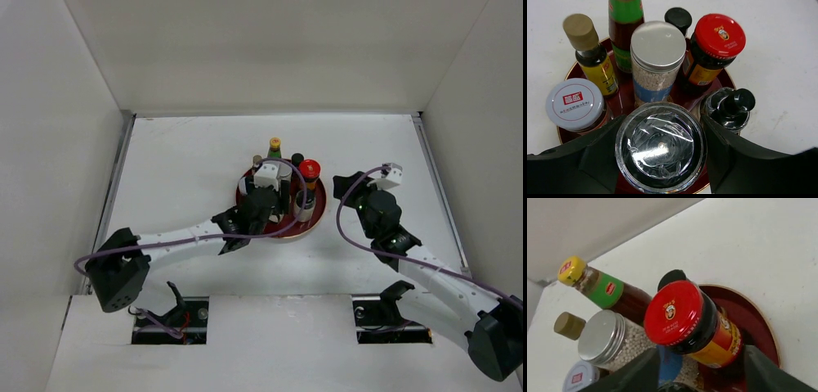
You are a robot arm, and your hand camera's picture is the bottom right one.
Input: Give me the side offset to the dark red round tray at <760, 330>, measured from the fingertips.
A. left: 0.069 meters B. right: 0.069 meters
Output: B.
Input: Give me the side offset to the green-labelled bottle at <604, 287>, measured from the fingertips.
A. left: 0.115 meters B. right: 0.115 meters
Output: A.
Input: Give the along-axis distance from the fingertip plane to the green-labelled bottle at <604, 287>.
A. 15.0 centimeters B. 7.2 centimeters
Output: A.
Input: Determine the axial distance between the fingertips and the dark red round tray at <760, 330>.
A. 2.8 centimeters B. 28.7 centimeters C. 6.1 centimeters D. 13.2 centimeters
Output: D.
